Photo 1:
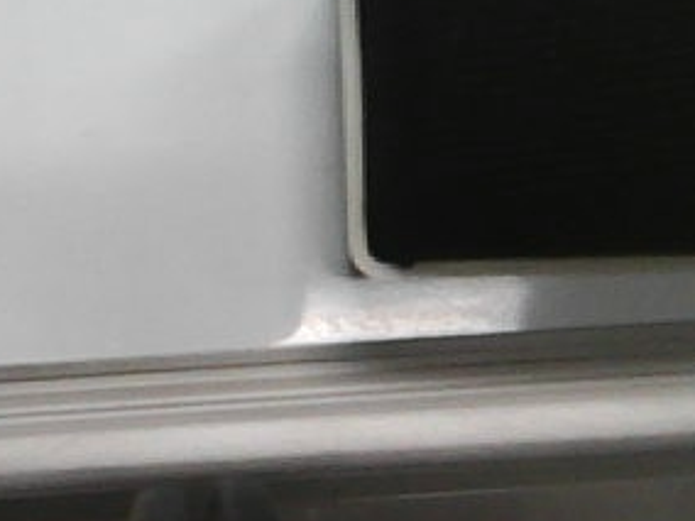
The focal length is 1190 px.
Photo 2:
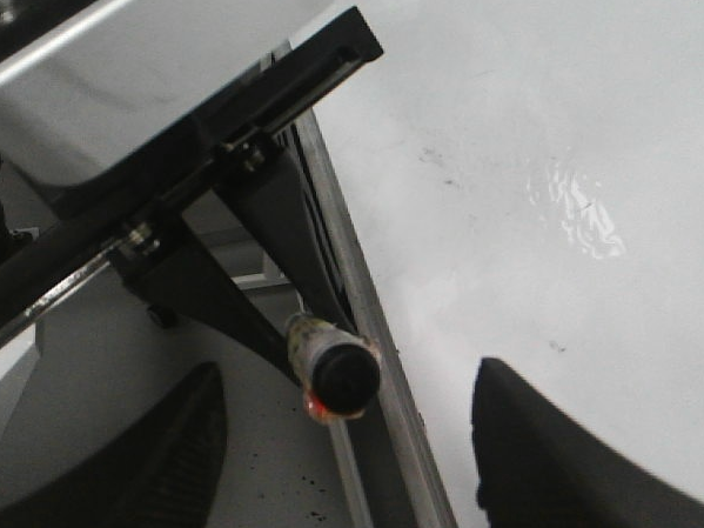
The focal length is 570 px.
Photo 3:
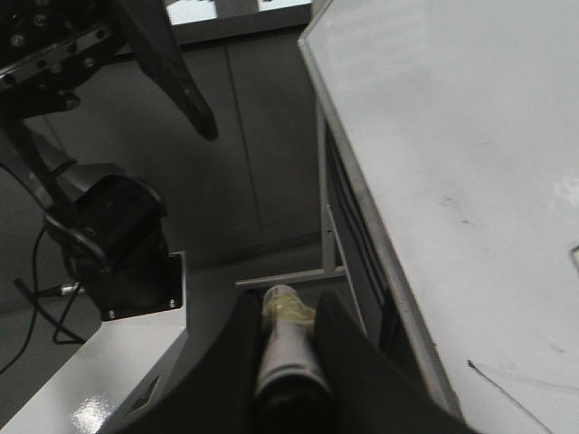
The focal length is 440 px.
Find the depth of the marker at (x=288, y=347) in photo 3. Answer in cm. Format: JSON {"answer_cm": 9.1}
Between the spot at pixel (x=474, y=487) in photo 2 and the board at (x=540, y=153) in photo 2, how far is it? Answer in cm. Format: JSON {"answer_cm": 16.7}
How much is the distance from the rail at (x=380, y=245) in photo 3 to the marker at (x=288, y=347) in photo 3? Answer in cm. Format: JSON {"answer_cm": 35.3}
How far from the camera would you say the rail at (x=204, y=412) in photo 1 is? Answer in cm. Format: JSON {"answer_cm": 19.0}
